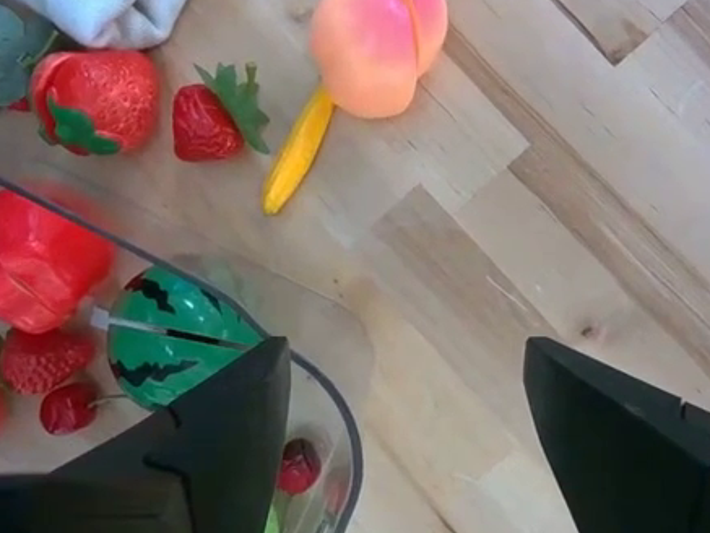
Question: To wedge a folded napkin into the gap between the red tomato at (33, 260) and the peach, which side of the red tomato at (33, 260) should it go against, from the camera's view: left or right?
A) right
B) left
Answer: A) right

Question: Suppose the robot picks up the peach, then the red tomato at (33, 260). Which way does its hand move between the picks, right or left?
A) right
B) left
Answer: B) left

Question: Ranked by vertical place in the image, with rank 1 nearest the top edge, which of the peach or the red tomato at (33, 260) has the lower-numbered rank?
A) the peach
B) the red tomato
Answer: A) the peach

